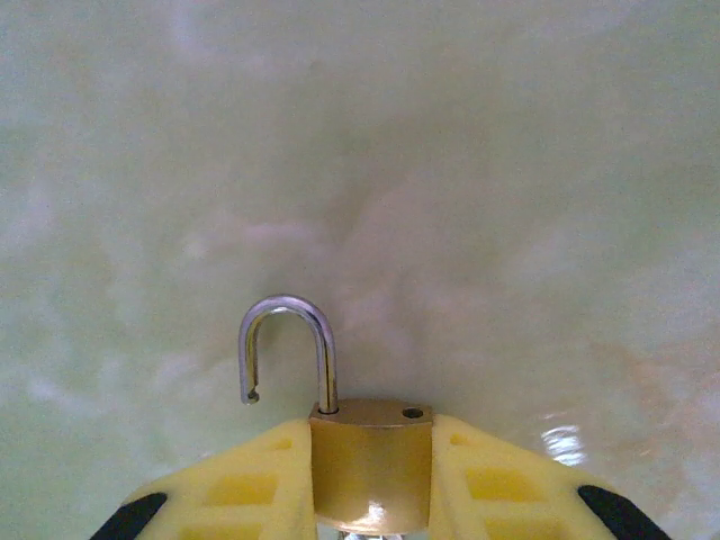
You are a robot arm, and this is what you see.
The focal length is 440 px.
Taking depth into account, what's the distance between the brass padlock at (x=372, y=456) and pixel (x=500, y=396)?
I'd say 3.0cm.
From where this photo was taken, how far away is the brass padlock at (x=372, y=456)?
Roughly 8.2cm.
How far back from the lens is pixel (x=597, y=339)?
It's 8.8cm away.
